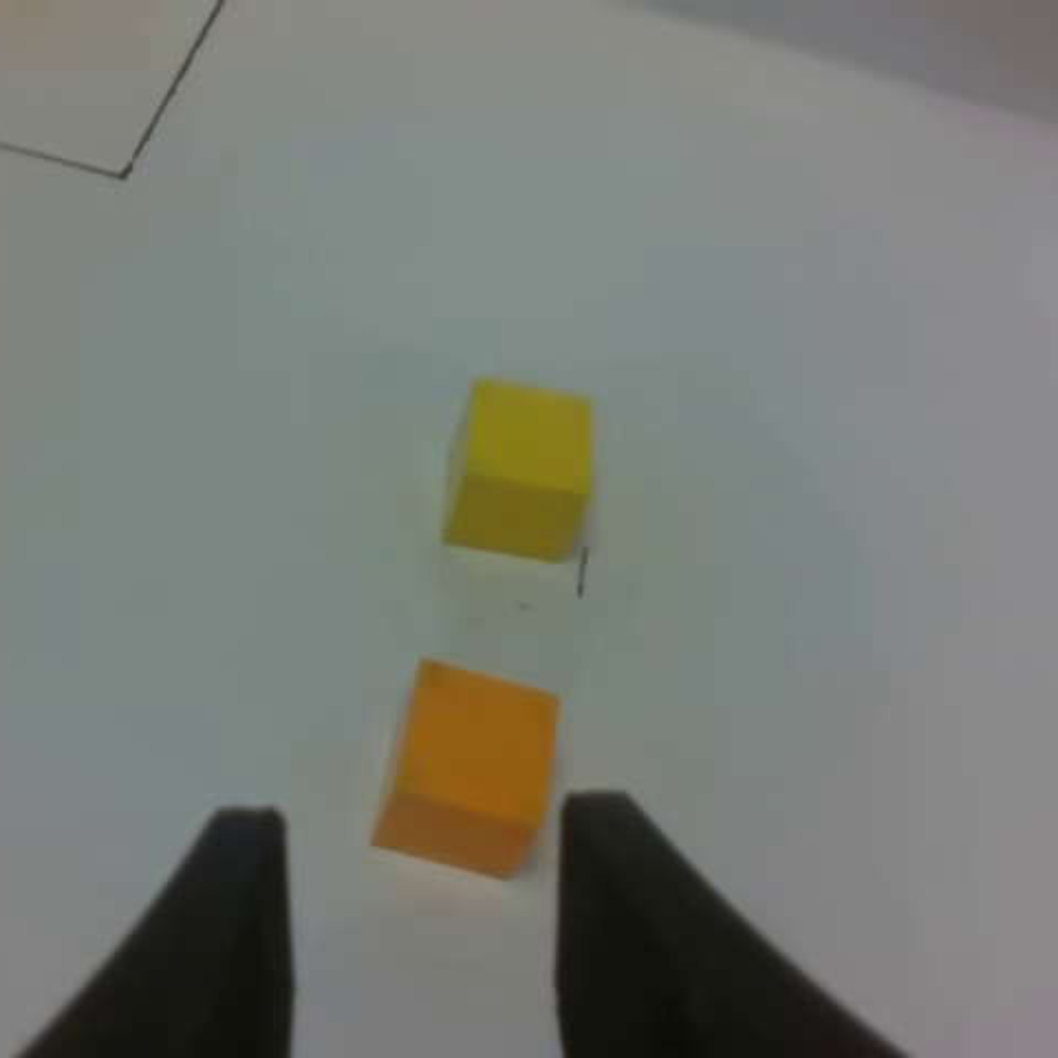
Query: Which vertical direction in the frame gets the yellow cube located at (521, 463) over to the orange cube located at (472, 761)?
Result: Down
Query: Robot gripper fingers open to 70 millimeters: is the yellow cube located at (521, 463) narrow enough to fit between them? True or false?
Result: True
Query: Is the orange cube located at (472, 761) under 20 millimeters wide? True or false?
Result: False
